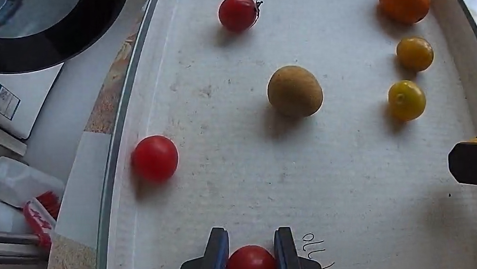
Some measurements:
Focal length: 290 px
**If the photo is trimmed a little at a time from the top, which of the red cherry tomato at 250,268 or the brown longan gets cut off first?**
the brown longan

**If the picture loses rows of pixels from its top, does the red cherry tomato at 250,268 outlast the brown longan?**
yes

